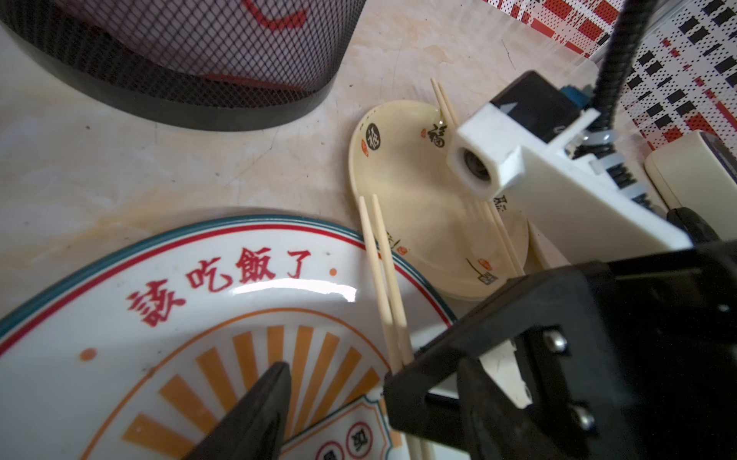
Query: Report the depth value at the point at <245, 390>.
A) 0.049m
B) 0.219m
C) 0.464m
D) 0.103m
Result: D) 0.103m
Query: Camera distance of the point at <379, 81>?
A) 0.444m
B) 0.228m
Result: B) 0.228m
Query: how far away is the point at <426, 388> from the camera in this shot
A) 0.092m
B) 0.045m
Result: A) 0.092m
